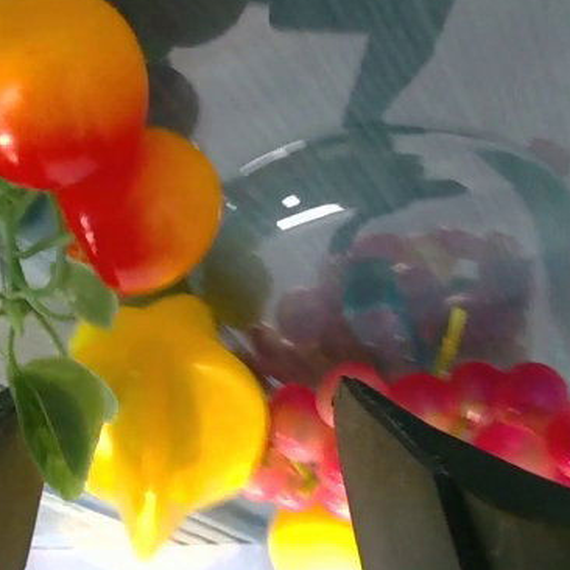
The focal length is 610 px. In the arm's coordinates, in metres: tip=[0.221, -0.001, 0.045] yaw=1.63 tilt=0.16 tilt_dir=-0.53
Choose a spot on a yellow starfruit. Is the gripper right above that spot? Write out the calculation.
Yellow starfruit: pixel (176, 397)
Spot straight below the gripper: (194, 352)
Offset right in the image: about -0.004 m
Offset up in the image: about -0.008 m
Image right, in the arm's axes = (cos(yaw), sin(yaw)) = (cos(1.63), sin(1.63)) = (-0.059, 0.998)
Image up, in the arm's axes = (-sin(yaw), cos(yaw)) = (-0.998, -0.059)
Move = offset right * image right + offset up * image up = -0.004 * (-0.059, 0.998) + (-0.008) * (-0.998, -0.059) = (0.008, -0.004) m
Target = tip + move = (0.221, -0.001) + (0.008, -0.004) = (0.229, -0.005) m
Length of the move = sqrt(0.008^2 + (-0.004)^2) = 0.009 m
Lined up (within 0.02 m)? 0.009 < 0.02, so yes
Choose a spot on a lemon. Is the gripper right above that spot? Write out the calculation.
Lemon: pixel (324, 561)
Spot straight below the gripper: (194, 352)
Offset right in the image: about 0.048 m
Offset up in the image: about -0.089 m
Image right, in the arm's axes = (cos(yaw), sin(yaw)) = (cos(1.63), sin(1.63)) = (-0.059, 0.998)
Image up, in the arm's axes = (-sin(yaw), cos(yaw)) = (-0.998, -0.059)
Move = offset right * image right + offset up * image up = 0.048 * (-0.059, 0.998) + (-0.089) * (-0.998, -0.059) = (0.086, 0.053) m
Target = tip + move = (0.221, -0.001) + (0.086, 0.053) = (0.307, 0.052) m
Length of the move = sqrt(0.086^2 + 0.053^2) = 0.101 m
Lined up (within 0.02 m)? 0.101 >= 0.02, so no
